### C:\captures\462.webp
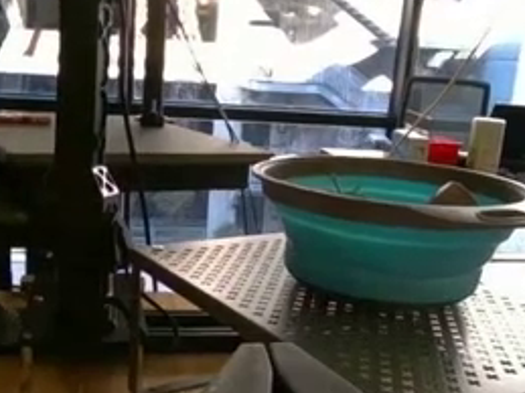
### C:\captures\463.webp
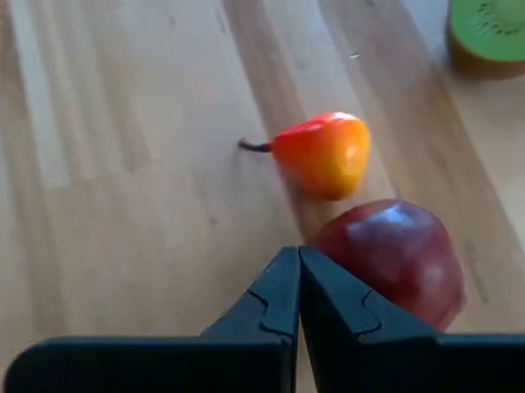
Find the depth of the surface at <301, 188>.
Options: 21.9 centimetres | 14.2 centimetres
14.2 centimetres
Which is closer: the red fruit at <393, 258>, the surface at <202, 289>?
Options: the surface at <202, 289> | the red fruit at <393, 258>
the red fruit at <393, 258>
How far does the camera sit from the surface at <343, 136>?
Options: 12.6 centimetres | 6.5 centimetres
12.6 centimetres
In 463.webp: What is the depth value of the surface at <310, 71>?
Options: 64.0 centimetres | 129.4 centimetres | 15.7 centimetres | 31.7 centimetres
15.7 centimetres
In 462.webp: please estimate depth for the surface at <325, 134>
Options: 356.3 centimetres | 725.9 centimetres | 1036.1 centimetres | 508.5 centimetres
356.3 centimetres
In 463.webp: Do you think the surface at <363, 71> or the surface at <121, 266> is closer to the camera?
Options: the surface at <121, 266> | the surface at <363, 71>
the surface at <121, 266>
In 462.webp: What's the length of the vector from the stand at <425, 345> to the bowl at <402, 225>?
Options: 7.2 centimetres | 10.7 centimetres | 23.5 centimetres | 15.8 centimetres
7.2 centimetres
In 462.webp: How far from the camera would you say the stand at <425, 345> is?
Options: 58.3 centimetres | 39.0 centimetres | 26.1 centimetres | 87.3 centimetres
39.0 centimetres
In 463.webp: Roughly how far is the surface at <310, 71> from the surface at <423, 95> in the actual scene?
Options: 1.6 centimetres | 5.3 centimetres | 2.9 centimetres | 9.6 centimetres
5.3 centimetres
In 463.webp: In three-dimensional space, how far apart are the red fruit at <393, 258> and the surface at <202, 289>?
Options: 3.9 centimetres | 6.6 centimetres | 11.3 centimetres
6.6 centimetres
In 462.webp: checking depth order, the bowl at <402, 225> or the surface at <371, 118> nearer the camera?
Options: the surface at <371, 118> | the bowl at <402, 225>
the bowl at <402, 225>
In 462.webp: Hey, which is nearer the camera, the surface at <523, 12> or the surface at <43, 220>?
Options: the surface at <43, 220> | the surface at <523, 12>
the surface at <43, 220>
